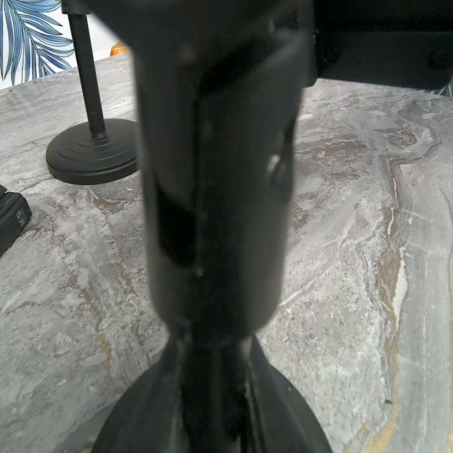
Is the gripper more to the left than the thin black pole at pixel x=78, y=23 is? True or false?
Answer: false
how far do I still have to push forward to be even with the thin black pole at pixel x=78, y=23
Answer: approximately 0.238 m
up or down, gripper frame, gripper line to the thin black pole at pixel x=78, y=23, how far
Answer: 0.090 m up
